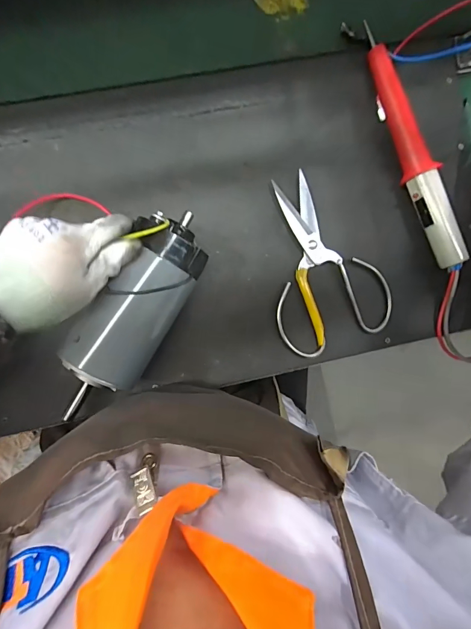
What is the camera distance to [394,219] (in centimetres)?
41.7

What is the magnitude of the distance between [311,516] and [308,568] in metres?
0.025

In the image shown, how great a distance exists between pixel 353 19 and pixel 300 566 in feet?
1.729

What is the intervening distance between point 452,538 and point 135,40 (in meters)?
0.525

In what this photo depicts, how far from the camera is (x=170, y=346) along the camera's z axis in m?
0.400

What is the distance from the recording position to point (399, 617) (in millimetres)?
161

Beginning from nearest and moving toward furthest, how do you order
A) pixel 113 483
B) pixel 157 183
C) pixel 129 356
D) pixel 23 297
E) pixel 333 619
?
pixel 333 619
pixel 113 483
pixel 23 297
pixel 129 356
pixel 157 183

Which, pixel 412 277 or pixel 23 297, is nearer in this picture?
pixel 23 297

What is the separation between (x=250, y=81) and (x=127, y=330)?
305 millimetres

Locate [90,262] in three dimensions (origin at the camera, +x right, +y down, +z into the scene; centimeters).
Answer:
(-11.7, -4.1, 28.7)

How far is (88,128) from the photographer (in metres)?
0.386

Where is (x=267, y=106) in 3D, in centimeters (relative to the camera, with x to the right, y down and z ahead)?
(3.6, -23.1, 40.1)

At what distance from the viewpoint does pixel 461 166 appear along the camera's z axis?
42.7cm

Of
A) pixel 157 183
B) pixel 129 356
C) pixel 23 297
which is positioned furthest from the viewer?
pixel 157 183

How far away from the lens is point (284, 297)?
1.326ft

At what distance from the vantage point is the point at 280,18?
406mm

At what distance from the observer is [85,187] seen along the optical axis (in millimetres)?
390

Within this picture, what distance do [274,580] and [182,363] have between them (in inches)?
10.11

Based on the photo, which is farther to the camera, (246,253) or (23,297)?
(246,253)

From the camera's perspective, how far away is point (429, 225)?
0.392 m

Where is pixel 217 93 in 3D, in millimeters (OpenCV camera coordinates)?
(-20, -244, 399)

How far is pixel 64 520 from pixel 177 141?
0.364 meters

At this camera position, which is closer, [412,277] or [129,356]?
[129,356]
